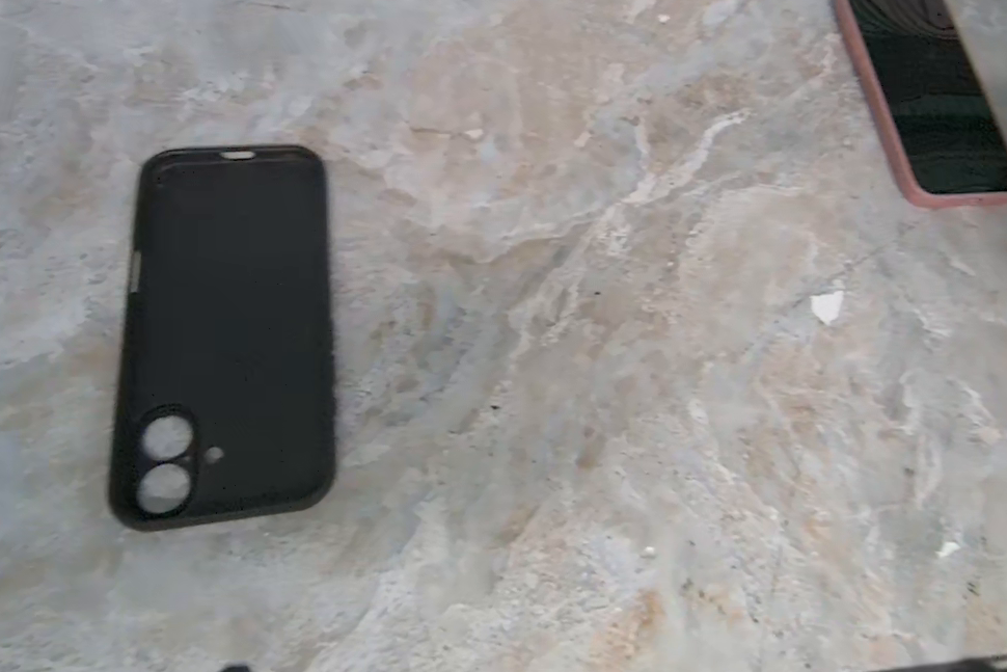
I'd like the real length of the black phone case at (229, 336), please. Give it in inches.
6.0 inches or so.

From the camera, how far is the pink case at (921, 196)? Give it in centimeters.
37.3 centimeters or so.

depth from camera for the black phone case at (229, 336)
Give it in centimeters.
Estimated at 28.0 centimeters.

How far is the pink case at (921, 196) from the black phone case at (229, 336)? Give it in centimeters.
My estimate is 33.9 centimeters.

